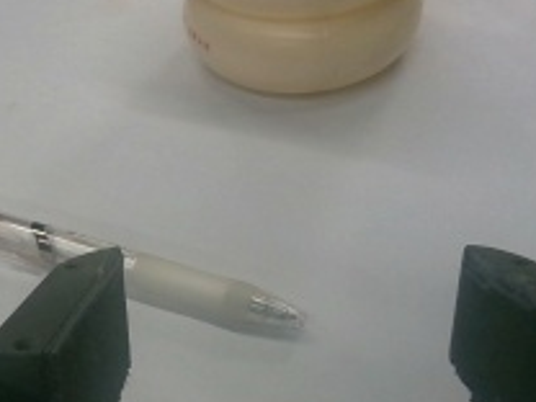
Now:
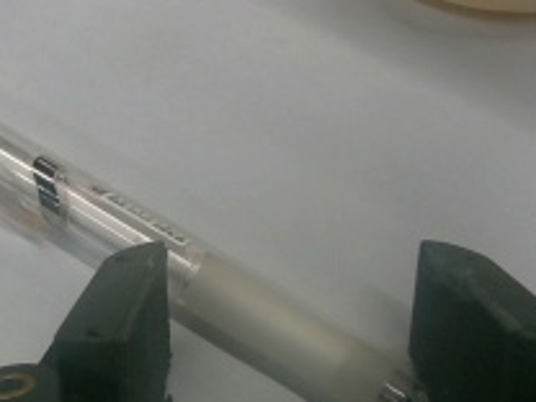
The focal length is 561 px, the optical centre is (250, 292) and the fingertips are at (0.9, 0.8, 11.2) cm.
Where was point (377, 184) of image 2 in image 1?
[248, 204]
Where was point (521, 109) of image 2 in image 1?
[337, 145]
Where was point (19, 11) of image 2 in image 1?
[9, 148]
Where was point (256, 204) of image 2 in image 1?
[172, 227]
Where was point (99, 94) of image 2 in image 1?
[67, 185]
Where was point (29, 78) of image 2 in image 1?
[21, 184]
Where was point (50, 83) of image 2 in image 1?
[35, 185]
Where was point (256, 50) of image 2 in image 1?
[162, 143]
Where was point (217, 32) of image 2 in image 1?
[137, 138]
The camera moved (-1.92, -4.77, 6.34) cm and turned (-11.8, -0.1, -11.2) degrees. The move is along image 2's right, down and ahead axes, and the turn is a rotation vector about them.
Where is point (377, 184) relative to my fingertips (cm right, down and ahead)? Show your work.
Match in image 1: (248, 204)
Lens distortion: small
With the camera's turn undone = (248, 204) rotated by (11.8, 0.1, 11.2) degrees = (279, 82)
Parallax in y = 82 − 184 = -102 px
Pixels from centre = 82 − 292 = -210 px
Depth = (focal length × move down − pixels from centre × move ahead) / parallax = (561 × (-4.77) − (-210) × 6.34) / (-102) = (-2675.97 − (-1331.4)) / (-102) = -1344.57 / (-102) = 13.2 cm
Right of the camera = (x − centre x) × depth / focal length = (377 − 250) × 13.2 / 561 = 3.0 cm
Down from the camera = (y − centre y) × depth / focal length = (184 − 292) × 13.2 / 561 = -2.5 cm
From the fingertips = (right, down, depth) − fingertips = (3.0, -2.5, 13.2) − (0.9, 0.8, 11.2) = (2.1, -3.3, 2.0) cm
If I closed now, would that point be between the fingertips? no
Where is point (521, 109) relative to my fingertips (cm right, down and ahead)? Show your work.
Match in image 1: (337, 145)
Lens distortion: small
With the camera's turn undone = (337, 145) rotated by (11.8, 0.1, 11.2) degrees = (386, 35)
Parallax in x = 386 − 521 = -135 px
Pixels from centre = 386 − 250 = 136 px
Depth = (focal length × move right − pixels from centre × move ahead) / parallax = (561 × (-1.92) − 136 × 6.34) / (-135) = (-1077.12 − 862.24) / (-135) = -1939.36 / (-135) = 14.4 cm
Right of the camera = (x − centre x) × depth / focal length = (521 − 250) × 14.4 / 561 = 7.0 cm
Down from the camera = (y − centre y) × depth / focal length = (109 − 292) × 14.4 / 561 = -4.7 cm
From the fingertips = (right, down, depth) − fingertips = (7.0, -4.7, 14.4) − (0.9, 0.8, 11.2) = (6.1, -5.5, 3.2) cm
If I closed now, would that point be between the fingertips? no
